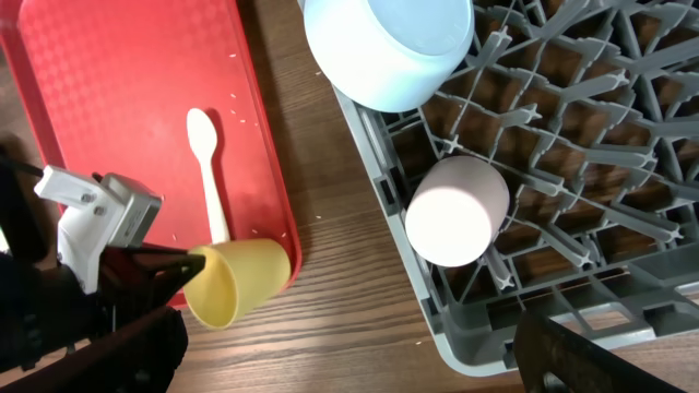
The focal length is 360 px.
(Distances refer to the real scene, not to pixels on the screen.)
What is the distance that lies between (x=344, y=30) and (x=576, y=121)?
0.223 meters

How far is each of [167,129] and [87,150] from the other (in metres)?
0.118

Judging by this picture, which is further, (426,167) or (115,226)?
(426,167)

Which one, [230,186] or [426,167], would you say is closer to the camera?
[426,167]

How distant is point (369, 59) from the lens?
0.212m

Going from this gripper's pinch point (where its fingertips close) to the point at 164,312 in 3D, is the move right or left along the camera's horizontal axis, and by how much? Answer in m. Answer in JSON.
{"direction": "left", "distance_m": 0.045}

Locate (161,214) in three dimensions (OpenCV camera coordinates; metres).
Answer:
(-0.217, 0.022, 0.413)

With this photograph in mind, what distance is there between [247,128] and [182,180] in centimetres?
10.1

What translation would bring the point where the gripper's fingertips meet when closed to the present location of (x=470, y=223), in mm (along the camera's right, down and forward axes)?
(80, -17, 133)

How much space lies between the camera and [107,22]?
38.8 centimetres

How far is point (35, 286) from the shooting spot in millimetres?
226

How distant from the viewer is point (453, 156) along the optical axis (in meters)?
0.296

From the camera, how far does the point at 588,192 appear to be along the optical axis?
31.1cm

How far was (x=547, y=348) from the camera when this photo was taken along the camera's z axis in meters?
0.079

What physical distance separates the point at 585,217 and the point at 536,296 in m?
0.082

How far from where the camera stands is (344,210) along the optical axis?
1.200ft

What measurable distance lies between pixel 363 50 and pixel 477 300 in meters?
0.250

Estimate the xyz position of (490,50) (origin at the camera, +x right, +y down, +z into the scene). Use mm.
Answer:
(102, -102, 247)

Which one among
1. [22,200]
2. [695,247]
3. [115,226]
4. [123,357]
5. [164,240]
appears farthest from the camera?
[22,200]

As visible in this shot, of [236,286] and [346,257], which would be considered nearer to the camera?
[236,286]

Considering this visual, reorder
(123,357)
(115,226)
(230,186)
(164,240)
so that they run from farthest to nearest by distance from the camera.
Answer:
(164,240) > (230,186) > (115,226) > (123,357)

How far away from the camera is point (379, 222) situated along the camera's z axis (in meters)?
0.359

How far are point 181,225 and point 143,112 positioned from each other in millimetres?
134

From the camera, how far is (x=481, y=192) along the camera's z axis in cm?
23.4

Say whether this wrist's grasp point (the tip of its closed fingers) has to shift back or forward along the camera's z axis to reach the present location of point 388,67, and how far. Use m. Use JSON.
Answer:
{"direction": "forward", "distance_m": 0.117}

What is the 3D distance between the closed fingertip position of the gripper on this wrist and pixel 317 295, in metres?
0.305

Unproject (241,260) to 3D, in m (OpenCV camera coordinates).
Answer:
(-0.091, 0.056, 0.308)
